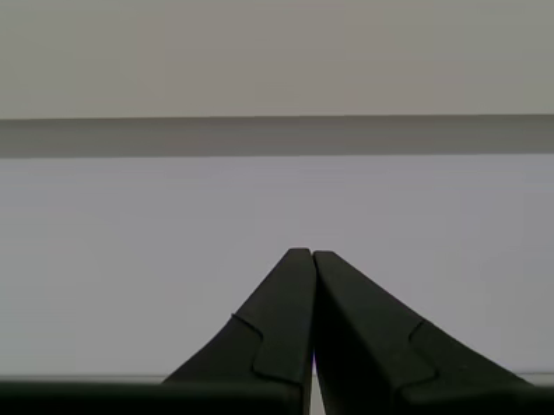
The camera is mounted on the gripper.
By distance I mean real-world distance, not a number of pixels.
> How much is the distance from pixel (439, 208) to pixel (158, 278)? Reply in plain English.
The direct distance between pixel (439, 208) and pixel (158, 278) works out to 11.2 in.
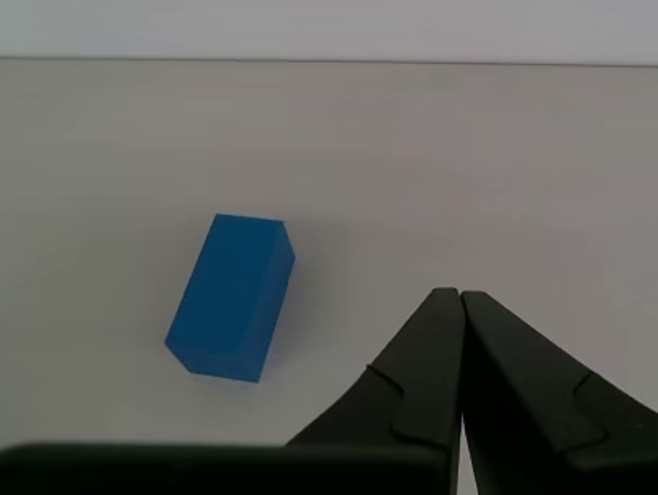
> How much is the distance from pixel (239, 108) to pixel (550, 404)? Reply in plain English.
The direct distance between pixel (239, 108) and pixel (550, 404) works out to 16.2 in.
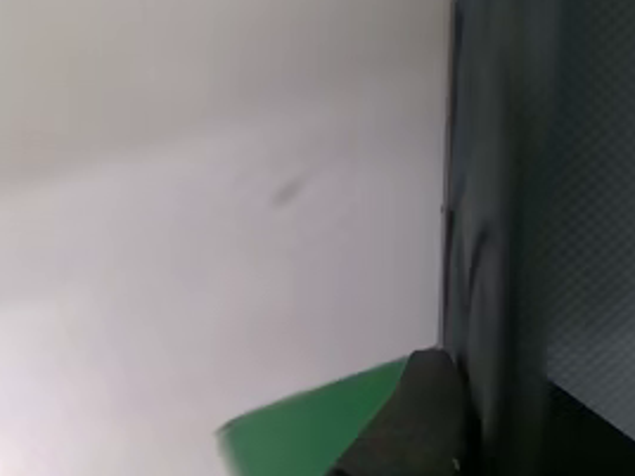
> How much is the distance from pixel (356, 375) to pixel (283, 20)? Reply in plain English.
The direct distance between pixel (356, 375) and pixel (283, 20) works out to 2.2 in.
